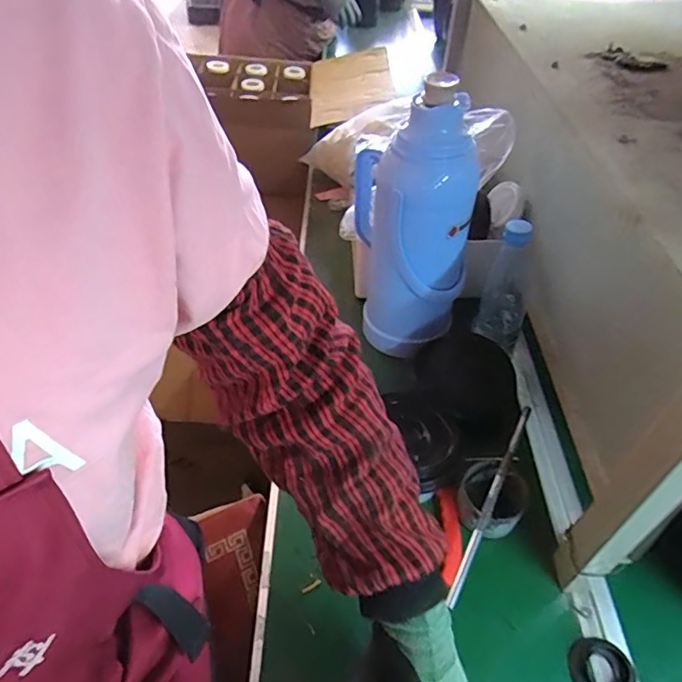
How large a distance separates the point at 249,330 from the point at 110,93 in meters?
0.16

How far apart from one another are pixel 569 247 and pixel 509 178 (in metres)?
0.24

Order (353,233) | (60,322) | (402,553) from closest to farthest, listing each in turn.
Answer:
1. (60,322)
2. (402,553)
3. (353,233)

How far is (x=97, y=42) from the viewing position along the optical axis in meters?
0.20

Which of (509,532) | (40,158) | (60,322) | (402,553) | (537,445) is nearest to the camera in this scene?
(40,158)

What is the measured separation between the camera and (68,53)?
0.19 m

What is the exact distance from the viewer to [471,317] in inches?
32.16

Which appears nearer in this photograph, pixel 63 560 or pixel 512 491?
pixel 63 560

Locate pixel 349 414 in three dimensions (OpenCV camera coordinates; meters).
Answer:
(0.007, 0.055, 0.393)

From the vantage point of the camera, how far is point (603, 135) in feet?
2.05

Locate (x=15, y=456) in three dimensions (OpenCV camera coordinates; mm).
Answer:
(-129, 46, 208)

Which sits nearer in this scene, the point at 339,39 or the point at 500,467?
the point at 500,467

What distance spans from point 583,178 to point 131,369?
57.4 centimetres

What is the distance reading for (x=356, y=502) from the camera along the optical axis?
0.39m

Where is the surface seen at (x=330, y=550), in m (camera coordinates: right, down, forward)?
(-0.008, 0.163, 0.409)

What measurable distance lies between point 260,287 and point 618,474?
444mm

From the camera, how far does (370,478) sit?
15.43 inches

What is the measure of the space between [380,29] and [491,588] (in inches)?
80.82

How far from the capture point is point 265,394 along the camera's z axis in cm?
36.7

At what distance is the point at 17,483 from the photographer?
0.693ft

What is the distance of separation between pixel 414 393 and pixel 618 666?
0.36 metres

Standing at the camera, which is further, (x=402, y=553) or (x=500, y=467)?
(x=500, y=467)

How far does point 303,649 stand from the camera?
0.53 metres
